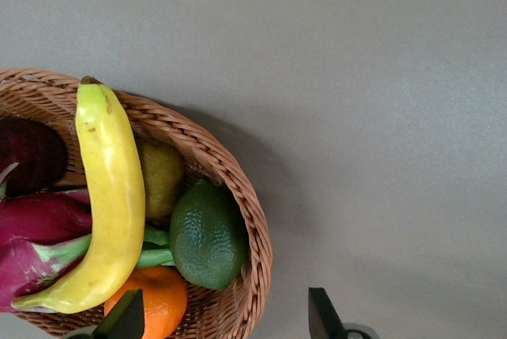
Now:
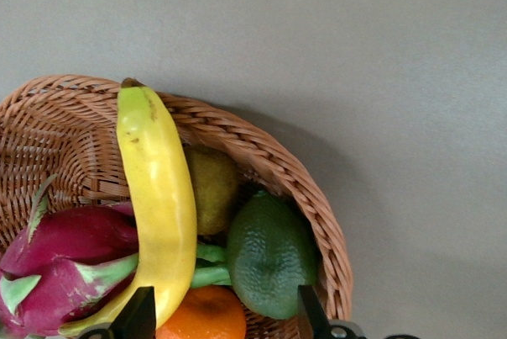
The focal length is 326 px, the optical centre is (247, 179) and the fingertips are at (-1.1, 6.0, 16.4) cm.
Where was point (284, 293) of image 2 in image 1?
[215, 264]
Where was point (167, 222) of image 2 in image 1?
[119, 202]
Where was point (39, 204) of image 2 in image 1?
out of view
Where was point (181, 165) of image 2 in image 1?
[133, 153]
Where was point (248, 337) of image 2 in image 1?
[190, 312]
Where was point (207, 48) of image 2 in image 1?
[162, 54]
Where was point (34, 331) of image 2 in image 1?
out of view
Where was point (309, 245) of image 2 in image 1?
[238, 225]
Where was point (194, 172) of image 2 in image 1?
[143, 160]
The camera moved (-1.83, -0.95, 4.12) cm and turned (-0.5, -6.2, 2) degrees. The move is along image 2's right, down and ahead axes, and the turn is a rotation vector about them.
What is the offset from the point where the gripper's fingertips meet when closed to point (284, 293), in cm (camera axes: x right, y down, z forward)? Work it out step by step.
Match in image 1: (215, 264)
Lens distortion: small
Corrected for the turn = (215, 264) rotated by (0.5, 6.2, -2) degrees = (253, 261)
Parallax in y = 261 - 293 = -32 px
Pixels from centre = 261 - 179 = 82 px
Depth = (focal length * move down - pixels from centre * move ahead) / parallax = (326 * (-0.95) - 82 * 4.12) / (-32) = (-309.7 - 337.84) / (-32) = -647.54 / (-32) = 20.2 cm
Right of the camera = (x - centre x) * depth / focal length = (284 - 247) * 20.2 / 326 = 2.3 cm
Down from the camera = (y - centre y) * depth / focal length = (293 - 179) * 20.2 / 326 = 7.1 cm
Offset = (right, down, depth) - fingertips = (2.3, 7.1, 20.2) - (-1.1, 6.0, 16.4) = (3.4, 1.1, 3.8) cm
Between the fingers? no
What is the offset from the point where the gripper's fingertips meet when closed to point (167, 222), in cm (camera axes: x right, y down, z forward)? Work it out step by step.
Match in image 1: (119, 202)
Lens distortion: small
Corrected for the turn = (119, 202) rotated by (0.5, 6.2, -2) degrees = (159, 202)
Parallax in y = 202 - 222 = -20 px
Pixels from centre = 202 - 179 = 23 px
Depth = (focal length * move down - pixels from centre * move ahead) / parallax = (326 * (-0.95) - 23 * 4.12) / (-20) = (-309.7 - 94.76) / (-20) = -404.46 / (-20) = 20.2 cm
Right of the camera = (x - centre x) * depth / focal length = (167 - 247) * 20.2 / 326 = -5.0 cm
Down from the camera = (y - centre y) * depth / focal length = (222 - 179) * 20.2 / 326 = 2.7 cm
Offset = (right, down, depth) - fingertips = (-5.0, 2.7, 20.2) - (-1.1, 6.0, 16.4) = (-3.9, -3.3, 3.8) cm
Between the fingers? no
